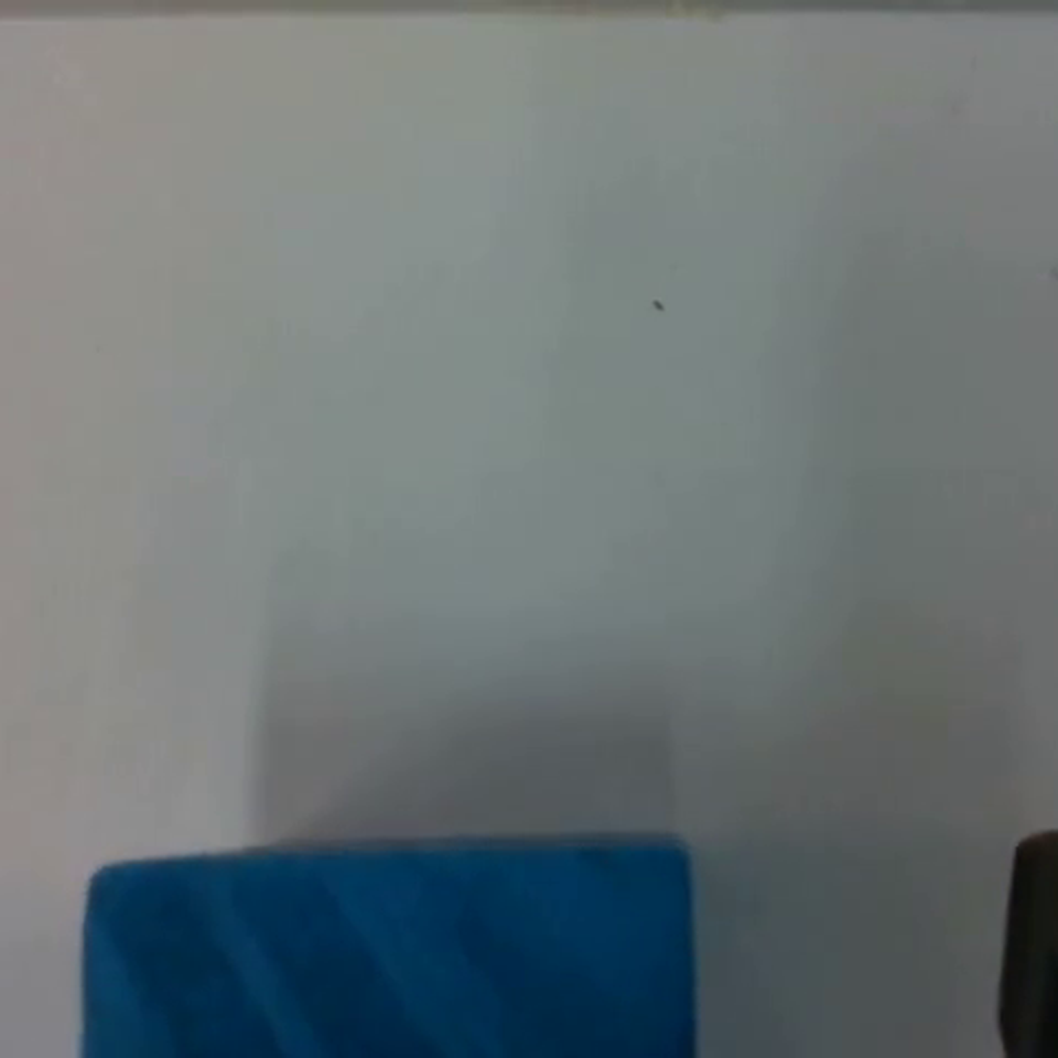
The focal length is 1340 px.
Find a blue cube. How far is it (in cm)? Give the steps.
Pixel: (386, 944)
Endpoints: (82, 946), (693, 946)
Size in pixels = 693 - 82 = 611 px
Real size: about 5.0 cm
Distance from the camera = focal length * real size / size in pixels = 1340 * 5.0 / 611 = 11.0 cm
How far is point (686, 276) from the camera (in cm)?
17.3
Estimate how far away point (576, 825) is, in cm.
16.1
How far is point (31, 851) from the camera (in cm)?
16.4
